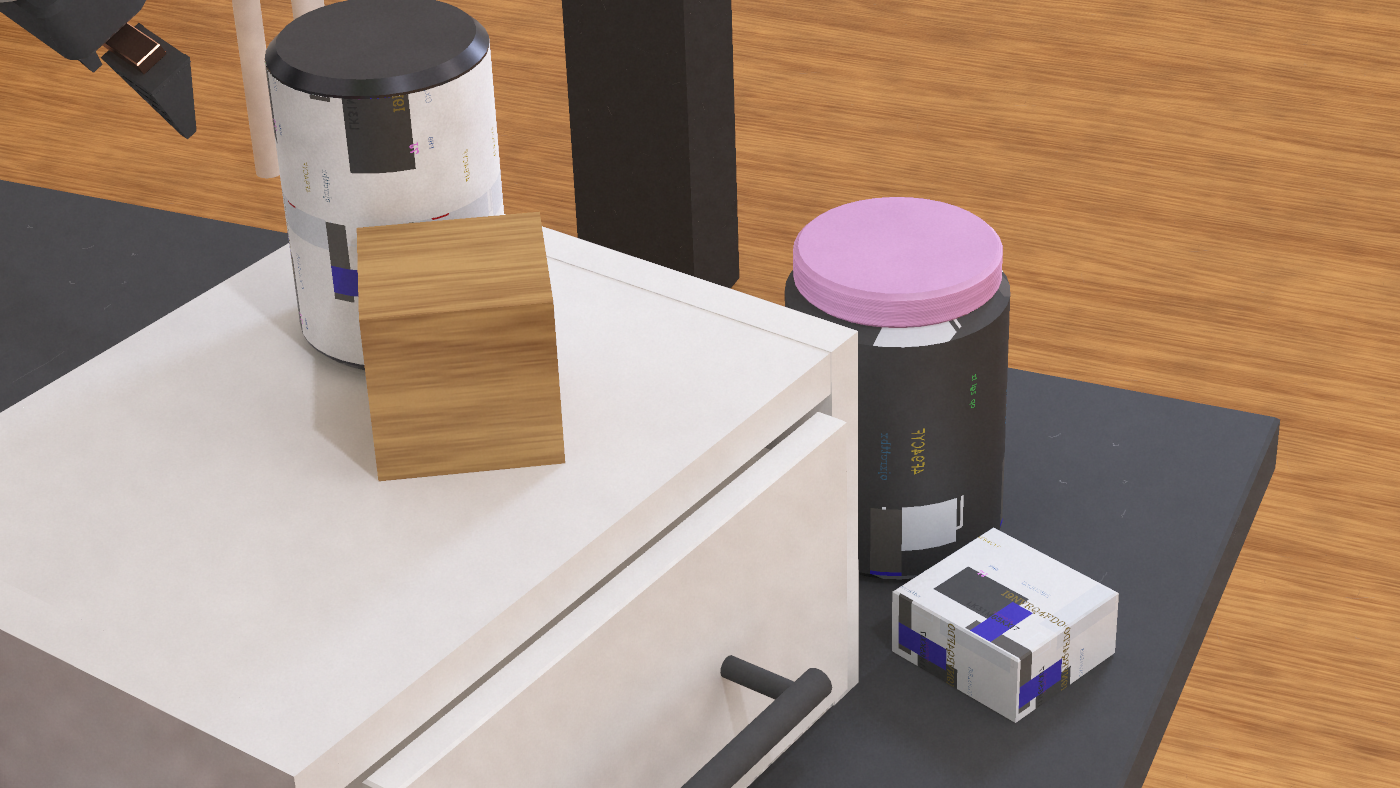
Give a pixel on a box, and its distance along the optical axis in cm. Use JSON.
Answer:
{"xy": [1004, 623], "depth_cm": 95.6}

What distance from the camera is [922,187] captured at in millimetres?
2663

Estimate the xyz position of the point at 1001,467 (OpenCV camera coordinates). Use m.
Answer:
(0.120, 0.029, 1.031)

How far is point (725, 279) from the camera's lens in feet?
8.115

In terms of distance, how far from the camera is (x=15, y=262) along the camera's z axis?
1.278m

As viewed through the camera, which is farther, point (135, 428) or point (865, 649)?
point (865, 649)

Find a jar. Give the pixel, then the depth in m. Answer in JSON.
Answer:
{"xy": [916, 369], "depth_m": 0.973}

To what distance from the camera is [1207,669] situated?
6.499ft

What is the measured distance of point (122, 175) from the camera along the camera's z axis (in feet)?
9.011

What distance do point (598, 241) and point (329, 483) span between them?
5.255 ft

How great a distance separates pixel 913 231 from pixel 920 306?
4.9cm

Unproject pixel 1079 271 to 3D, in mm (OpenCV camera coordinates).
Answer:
(368, -119, 2505)

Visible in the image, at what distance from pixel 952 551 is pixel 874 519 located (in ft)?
0.120

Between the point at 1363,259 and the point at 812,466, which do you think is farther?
the point at 1363,259

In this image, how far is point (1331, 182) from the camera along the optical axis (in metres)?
2.642

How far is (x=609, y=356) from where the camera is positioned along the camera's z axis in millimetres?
887

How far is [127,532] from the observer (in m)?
0.807

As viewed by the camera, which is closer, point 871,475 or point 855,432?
point 855,432

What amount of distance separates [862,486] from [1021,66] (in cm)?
196.1
